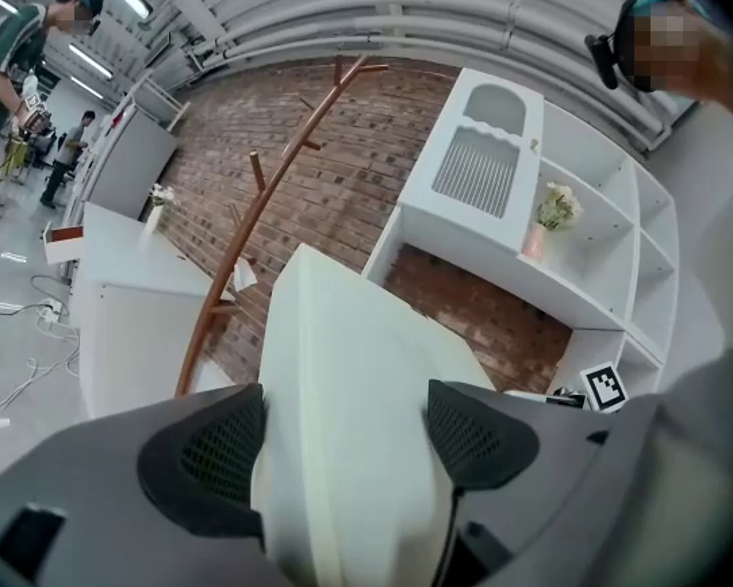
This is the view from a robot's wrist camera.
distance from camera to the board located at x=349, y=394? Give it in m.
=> 0.080
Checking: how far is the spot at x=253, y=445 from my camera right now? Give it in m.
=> 0.066
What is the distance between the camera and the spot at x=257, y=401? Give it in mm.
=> 72
